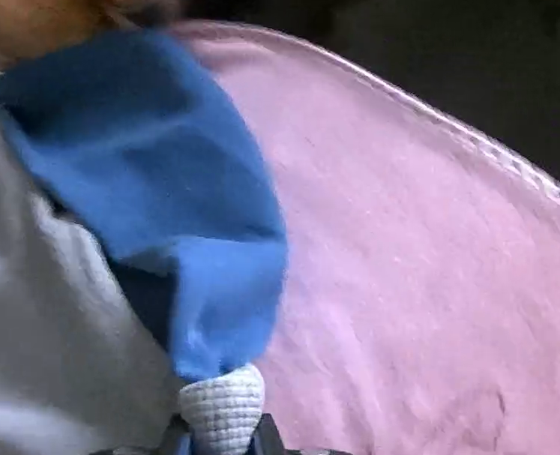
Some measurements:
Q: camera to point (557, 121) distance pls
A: 0.190 m
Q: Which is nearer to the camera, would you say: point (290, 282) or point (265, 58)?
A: point (290, 282)
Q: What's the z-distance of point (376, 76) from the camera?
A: 0.243 m
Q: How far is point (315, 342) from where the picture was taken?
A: 0.190 m
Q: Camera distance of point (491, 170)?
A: 0.193 m
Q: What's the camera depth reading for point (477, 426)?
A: 0.151 m
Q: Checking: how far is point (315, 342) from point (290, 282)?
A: 0.027 m
